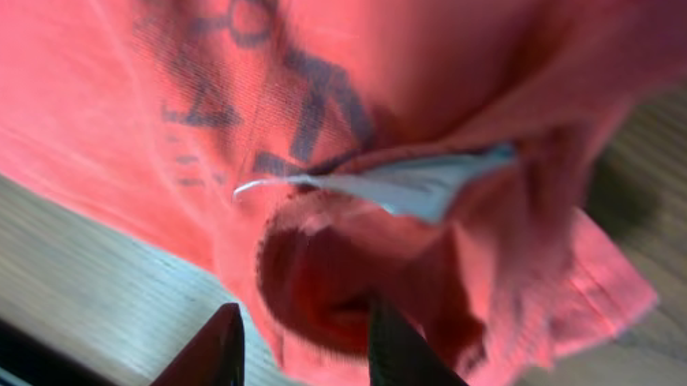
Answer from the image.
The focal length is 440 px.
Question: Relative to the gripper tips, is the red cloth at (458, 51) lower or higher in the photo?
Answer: higher

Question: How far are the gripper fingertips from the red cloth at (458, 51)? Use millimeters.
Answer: 98

